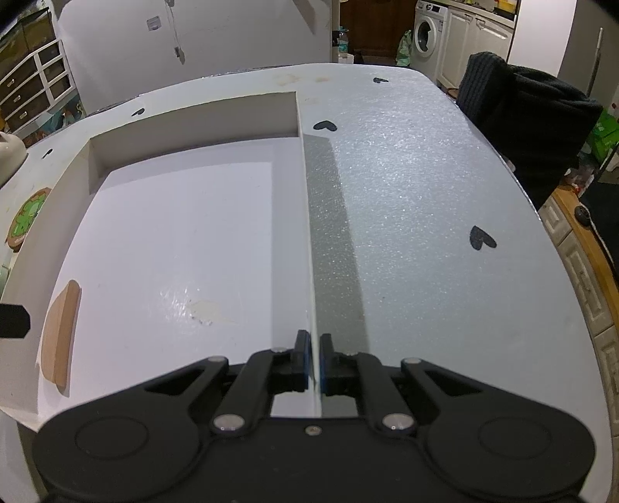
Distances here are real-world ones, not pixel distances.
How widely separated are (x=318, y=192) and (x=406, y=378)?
0.618ft

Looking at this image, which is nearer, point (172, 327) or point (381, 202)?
point (172, 327)

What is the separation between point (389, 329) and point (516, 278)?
0.118 m

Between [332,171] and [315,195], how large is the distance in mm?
36

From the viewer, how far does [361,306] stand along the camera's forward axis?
18.0 cm

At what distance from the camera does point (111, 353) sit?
0.160 m

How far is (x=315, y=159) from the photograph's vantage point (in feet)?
0.865

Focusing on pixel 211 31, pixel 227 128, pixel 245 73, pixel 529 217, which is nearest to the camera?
pixel 529 217

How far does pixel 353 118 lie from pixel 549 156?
1.435 feet

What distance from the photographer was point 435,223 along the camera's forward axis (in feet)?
0.716

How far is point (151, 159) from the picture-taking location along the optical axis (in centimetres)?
28.0

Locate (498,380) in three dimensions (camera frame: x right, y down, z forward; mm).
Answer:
(116, 72, 147)

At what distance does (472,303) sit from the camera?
178 millimetres

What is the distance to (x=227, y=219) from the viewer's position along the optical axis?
222 millimetres

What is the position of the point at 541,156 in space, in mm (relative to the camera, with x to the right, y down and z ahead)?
(438, -218, 403)

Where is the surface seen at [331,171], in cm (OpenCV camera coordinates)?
(1.3, -8.7, 25.3)

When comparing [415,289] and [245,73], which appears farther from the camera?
[245,73]

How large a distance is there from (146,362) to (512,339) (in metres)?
0.248

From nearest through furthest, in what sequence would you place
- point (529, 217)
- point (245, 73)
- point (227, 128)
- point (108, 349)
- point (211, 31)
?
point (108, 349), point (529, 217), point (227, 128), point (245, 73), point (211, 31)

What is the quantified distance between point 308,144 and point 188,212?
0.139m

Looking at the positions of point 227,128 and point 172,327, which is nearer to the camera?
point 172,327

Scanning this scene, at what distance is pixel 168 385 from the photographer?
6.9cm

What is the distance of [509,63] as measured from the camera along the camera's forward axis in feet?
3.354
